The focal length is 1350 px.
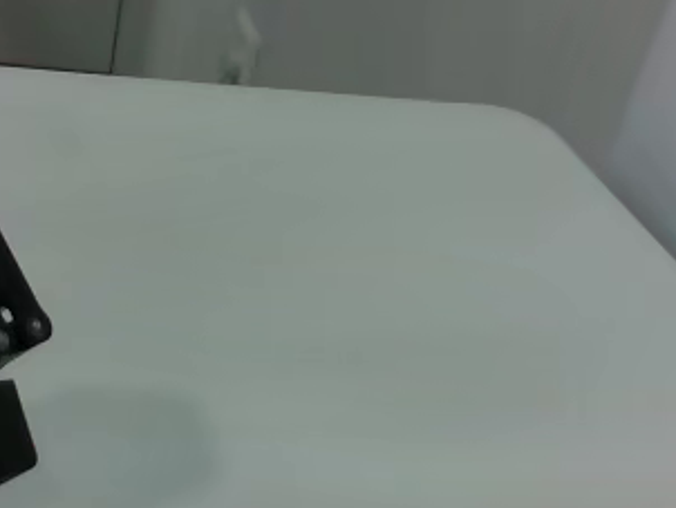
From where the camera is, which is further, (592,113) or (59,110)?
(592,113)

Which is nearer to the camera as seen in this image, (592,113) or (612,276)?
(612,276)

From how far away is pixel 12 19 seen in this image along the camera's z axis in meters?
1.846

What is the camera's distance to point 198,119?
0.660m

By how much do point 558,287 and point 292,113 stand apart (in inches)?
6.64

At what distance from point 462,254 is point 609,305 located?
0.069 m

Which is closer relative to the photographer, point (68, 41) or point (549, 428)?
point (549, 428)

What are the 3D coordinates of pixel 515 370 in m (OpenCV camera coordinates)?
(0.072, 0.047, 0.549)

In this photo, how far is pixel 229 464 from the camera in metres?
0.452

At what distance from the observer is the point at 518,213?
0.667 metres

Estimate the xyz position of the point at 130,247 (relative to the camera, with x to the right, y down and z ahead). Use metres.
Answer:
(-0.084, -0.003, 0.547)

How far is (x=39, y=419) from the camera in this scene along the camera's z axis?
443 millimetres

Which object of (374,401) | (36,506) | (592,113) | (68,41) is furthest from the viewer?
(68,41)

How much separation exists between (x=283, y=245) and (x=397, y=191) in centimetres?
9.2

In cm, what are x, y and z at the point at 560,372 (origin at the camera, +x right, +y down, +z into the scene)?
(9.1, 4.9, 55.7)

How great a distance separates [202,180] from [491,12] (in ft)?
1.085

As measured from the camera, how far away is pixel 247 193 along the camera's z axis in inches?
24.06

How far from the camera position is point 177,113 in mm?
659

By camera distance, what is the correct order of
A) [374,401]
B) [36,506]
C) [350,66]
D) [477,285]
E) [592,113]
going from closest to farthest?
[36,506], [374,401], [477,285], [592,113], [350,66]

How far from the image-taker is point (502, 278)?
610 millimetres

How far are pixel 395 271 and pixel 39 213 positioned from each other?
6.06 inches

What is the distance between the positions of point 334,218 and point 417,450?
15.7 cm

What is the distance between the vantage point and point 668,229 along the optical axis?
0.706 meters
